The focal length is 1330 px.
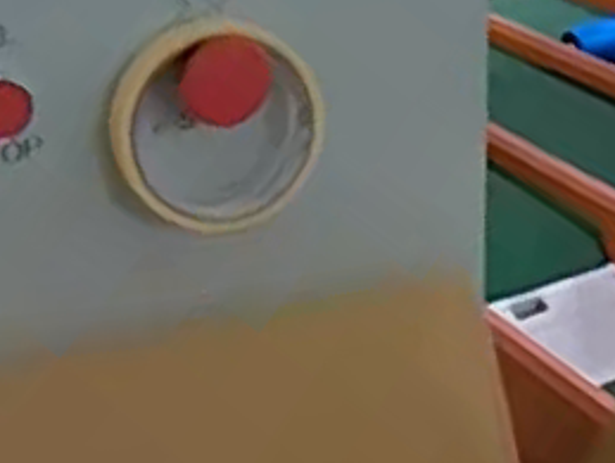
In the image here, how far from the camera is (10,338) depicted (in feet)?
2.25

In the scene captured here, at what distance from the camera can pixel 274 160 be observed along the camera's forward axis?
0.60 m

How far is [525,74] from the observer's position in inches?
51.12

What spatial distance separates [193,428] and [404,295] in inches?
5.23

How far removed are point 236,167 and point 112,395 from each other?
176 millimetres

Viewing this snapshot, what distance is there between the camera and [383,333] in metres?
0.70

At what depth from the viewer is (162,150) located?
579 millimetres

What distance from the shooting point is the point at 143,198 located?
0.58 metres

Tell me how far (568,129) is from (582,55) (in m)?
0.07

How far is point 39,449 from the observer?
0.71 meters

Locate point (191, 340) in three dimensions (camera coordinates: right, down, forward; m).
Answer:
(-0.060, 0.056, 0.709)

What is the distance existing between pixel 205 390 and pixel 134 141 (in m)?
0.19

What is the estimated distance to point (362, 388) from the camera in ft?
2.31

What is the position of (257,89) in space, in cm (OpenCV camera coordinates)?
(-2.1, -6.0, 56.2)

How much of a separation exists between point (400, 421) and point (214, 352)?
103 millimetres

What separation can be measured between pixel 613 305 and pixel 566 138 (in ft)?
1.19

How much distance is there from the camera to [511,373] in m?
0.69

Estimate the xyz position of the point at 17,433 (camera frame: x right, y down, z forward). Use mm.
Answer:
(-146, 102, 700)
